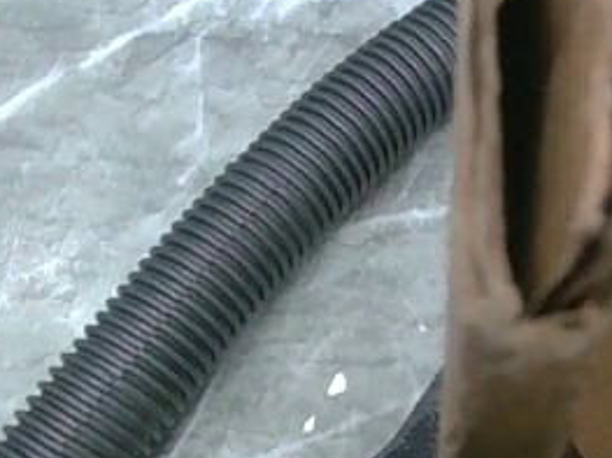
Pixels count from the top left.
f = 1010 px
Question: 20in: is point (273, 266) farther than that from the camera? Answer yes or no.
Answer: No

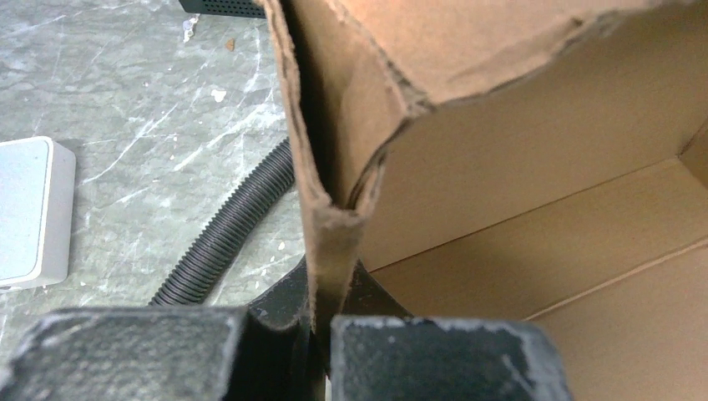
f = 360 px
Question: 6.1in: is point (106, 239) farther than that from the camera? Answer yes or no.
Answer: Yes

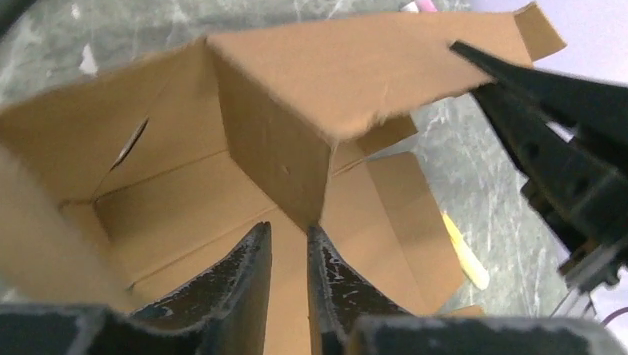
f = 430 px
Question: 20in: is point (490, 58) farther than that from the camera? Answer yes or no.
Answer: No

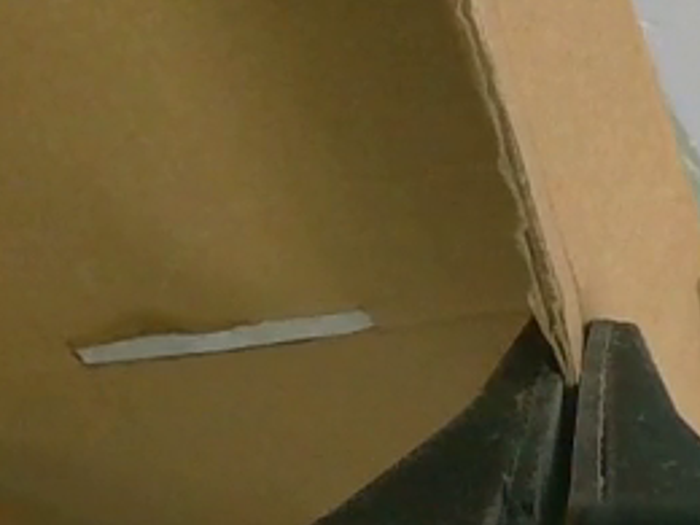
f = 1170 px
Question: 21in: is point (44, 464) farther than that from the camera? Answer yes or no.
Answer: No

